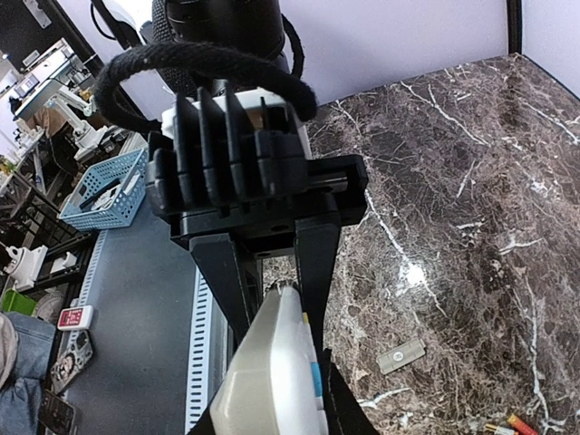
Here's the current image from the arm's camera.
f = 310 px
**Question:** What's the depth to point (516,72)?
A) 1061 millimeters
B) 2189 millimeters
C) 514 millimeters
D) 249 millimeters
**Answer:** C

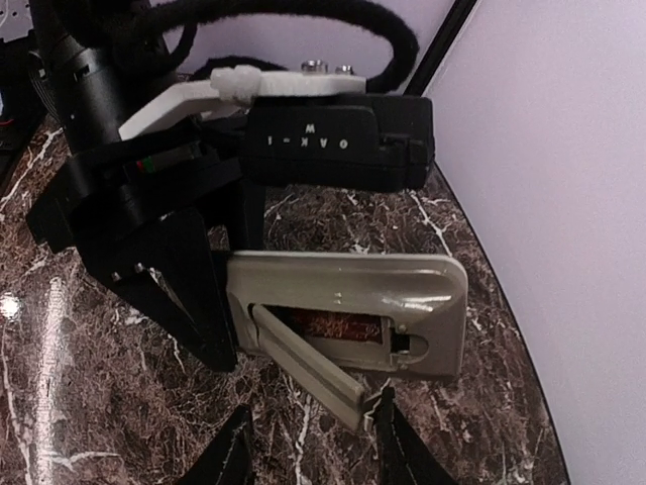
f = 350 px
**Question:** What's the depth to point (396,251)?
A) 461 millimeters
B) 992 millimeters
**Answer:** A

